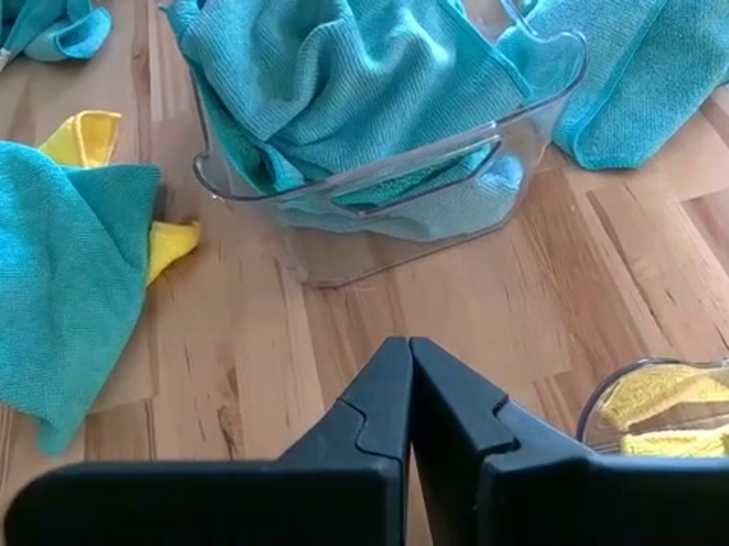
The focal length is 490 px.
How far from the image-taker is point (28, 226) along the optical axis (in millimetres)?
293

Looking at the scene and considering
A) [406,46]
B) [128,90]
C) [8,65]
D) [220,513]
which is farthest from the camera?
[8,65]

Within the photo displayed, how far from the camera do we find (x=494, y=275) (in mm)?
275

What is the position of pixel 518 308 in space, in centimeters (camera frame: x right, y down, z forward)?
(8.3, 1.9, 26.5)

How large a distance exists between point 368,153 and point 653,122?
175 mm

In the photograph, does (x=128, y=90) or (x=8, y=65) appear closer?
(x=128, y=90)

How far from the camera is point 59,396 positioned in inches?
9.72

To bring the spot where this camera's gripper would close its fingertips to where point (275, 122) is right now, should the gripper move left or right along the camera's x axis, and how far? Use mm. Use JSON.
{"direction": "left", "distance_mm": 54}

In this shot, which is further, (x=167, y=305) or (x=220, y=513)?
(x=167, y=305)

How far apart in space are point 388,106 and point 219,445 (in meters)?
0.193

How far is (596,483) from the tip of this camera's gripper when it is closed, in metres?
0.074

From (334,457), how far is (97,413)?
26.4 cm

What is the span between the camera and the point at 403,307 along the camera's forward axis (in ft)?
0.901

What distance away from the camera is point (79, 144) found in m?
0.344

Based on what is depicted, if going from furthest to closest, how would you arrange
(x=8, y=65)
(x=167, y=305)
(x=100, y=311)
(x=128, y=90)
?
(x=8, y=65)
(x=128, y=90)
(x=167, y=305)
(x=100, y=311)

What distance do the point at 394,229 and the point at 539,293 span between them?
0.086m

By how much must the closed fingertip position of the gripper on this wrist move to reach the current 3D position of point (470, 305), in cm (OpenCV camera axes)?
(4.7, -0.1, 16.1)

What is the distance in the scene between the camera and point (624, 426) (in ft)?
0.757

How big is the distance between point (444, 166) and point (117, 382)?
21.5cm

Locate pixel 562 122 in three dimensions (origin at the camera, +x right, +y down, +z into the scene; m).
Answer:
(0.121, -0.092, 0.299)

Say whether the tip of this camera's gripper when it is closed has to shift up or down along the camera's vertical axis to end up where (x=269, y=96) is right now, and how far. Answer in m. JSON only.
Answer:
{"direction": "up", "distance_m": 0.106}

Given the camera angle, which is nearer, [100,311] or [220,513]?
[220,513]

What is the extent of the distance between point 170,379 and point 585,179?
0.268 meters

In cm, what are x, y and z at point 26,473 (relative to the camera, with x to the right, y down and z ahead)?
(-18.2, 10.8, 26.2)

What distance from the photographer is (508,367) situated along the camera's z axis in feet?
0.825

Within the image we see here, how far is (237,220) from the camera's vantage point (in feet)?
1.041

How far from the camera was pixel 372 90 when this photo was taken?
0.242 metres
